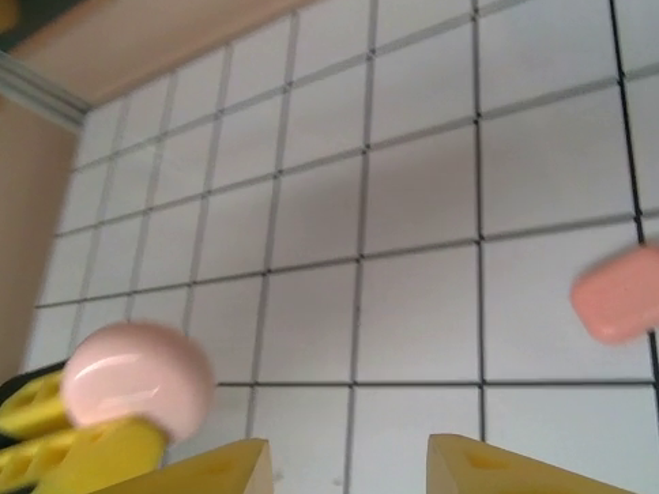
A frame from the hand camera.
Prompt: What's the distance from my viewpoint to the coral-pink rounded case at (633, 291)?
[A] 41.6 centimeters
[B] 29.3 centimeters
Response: B

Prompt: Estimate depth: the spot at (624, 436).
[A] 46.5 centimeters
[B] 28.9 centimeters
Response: B

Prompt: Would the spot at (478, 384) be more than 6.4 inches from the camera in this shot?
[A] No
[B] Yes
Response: B

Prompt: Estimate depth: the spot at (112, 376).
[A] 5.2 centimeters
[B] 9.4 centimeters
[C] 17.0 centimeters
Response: C

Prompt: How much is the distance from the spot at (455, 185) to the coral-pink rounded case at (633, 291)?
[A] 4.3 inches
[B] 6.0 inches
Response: B

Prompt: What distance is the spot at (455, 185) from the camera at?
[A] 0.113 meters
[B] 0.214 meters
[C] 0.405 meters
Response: C

